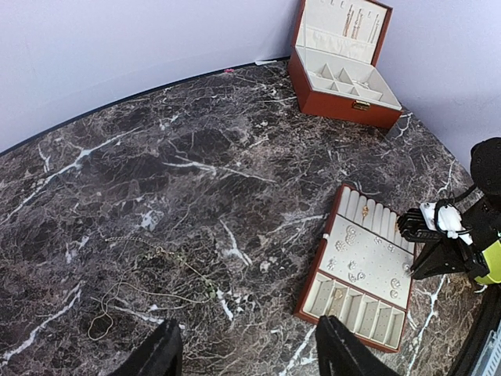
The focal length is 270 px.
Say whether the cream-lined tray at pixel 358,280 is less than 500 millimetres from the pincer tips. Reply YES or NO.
YES
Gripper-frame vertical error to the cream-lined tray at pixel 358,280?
146 millimetres down
